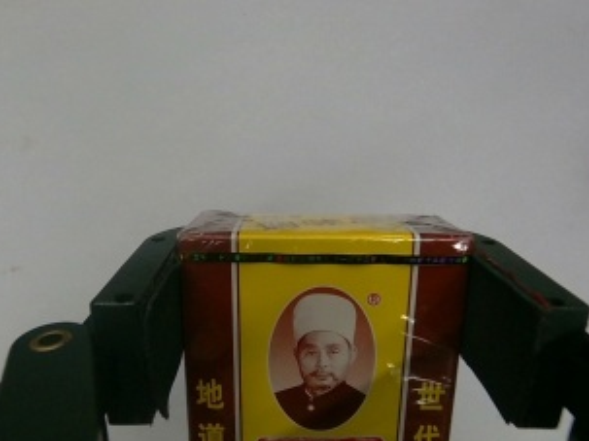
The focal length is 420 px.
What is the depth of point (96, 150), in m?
0.214
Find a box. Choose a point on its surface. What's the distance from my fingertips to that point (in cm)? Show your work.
Where the fingertips would meet: at (312, 261), depth ~ 11.4 cm
Box: at (325, 296), depth ~ 7.7 cm
Ahead = object depth - fingertip depth = 7.7 - 11.4 = -3.7 cm
Right of the fingertips ~ -0.1 cm
Down from the fingertips ~ 0.4 cm
Distance = sqrt(ahead**2 + right**2 + down**2) = sqrt((-3.7)**2 + (-0.1)**2 + 0.4**2) = 3.7 cm
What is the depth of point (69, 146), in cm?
21.5
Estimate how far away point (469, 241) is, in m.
0.078
